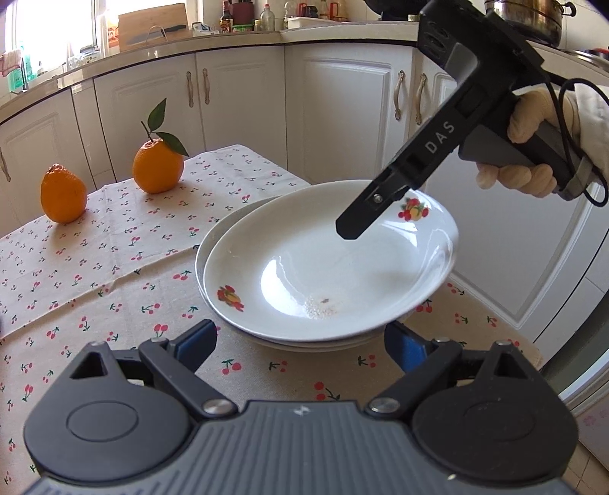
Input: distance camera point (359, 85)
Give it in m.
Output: 0.739 m
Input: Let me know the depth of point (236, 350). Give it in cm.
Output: 19.0 cm
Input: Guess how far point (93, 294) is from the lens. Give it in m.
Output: 0.222 m
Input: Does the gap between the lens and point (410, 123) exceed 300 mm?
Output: yes
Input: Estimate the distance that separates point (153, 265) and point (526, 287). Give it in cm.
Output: 78.7 cm
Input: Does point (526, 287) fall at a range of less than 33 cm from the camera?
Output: no
